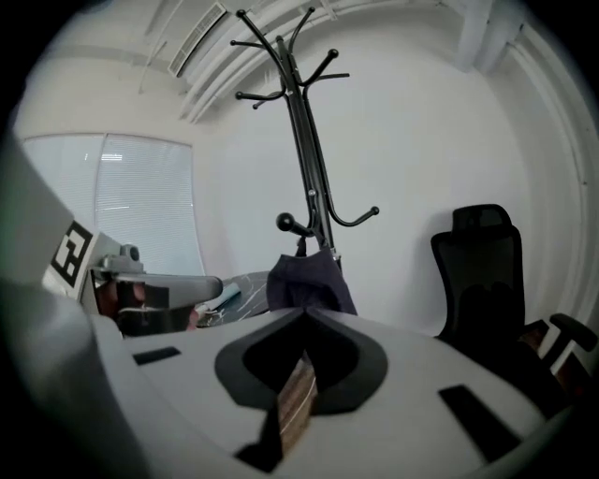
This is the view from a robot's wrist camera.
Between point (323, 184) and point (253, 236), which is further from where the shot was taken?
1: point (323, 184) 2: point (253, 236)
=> 2: point (253, 236)
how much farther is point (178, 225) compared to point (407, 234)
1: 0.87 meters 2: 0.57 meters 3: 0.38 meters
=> 2: 0.57 meters
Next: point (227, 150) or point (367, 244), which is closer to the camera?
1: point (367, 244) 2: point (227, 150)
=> 1: point (367, 244)
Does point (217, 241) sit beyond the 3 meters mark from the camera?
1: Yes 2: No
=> 2: No
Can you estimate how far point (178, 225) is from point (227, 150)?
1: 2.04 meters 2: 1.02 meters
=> 2: 1.02 meters
